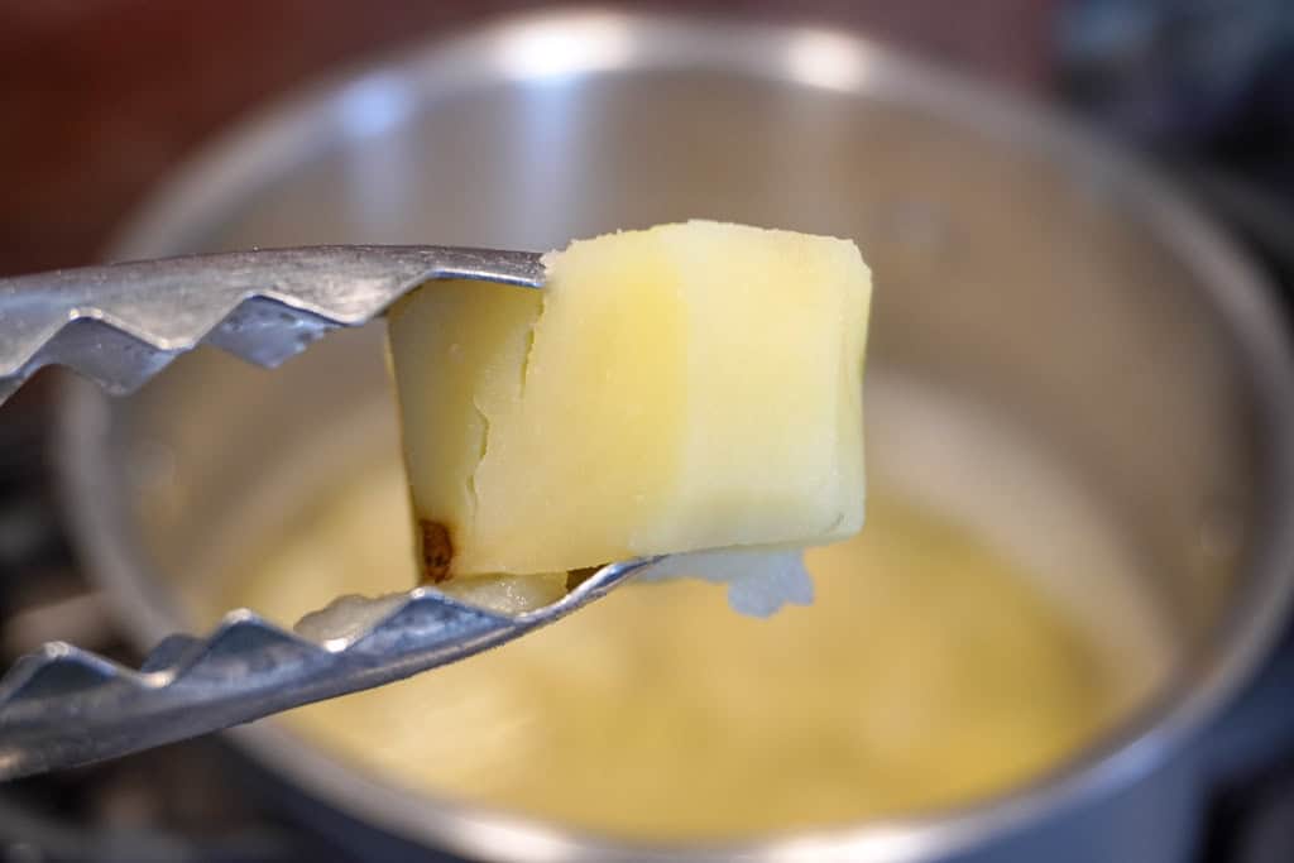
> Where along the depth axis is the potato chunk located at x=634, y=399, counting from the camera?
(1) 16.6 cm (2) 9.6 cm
(1) 16.6 cm
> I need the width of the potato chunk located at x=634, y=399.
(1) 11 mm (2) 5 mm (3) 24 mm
(3) 24 mm
